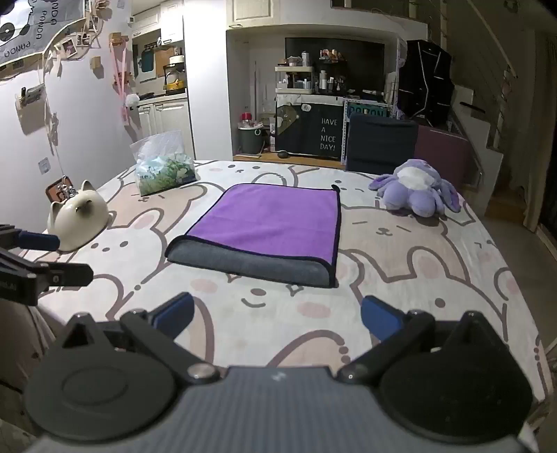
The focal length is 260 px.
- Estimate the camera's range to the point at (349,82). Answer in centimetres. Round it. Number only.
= 208
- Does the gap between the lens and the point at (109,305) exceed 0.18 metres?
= yes
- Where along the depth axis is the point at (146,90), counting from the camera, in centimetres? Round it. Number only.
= 259
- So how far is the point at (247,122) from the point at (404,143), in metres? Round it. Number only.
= 1.61
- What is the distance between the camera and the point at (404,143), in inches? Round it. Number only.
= 48
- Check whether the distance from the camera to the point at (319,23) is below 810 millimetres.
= no
